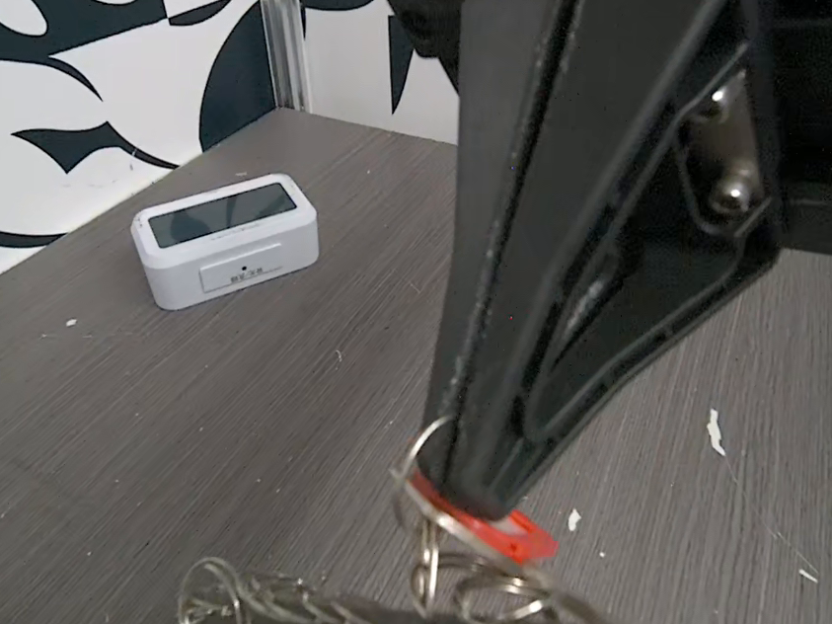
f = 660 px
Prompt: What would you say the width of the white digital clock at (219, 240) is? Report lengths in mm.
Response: The white digital clock at (219, 240): about 82 millimetres.

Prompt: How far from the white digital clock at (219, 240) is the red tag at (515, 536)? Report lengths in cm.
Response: ~43.6 centimetres

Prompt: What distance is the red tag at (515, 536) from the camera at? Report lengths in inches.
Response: I'd estimate 4.2 inches.

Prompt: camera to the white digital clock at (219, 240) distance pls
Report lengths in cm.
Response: It's about 50.2 centimetres away.

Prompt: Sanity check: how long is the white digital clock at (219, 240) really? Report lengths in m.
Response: Somewhere around 0.133 metres.

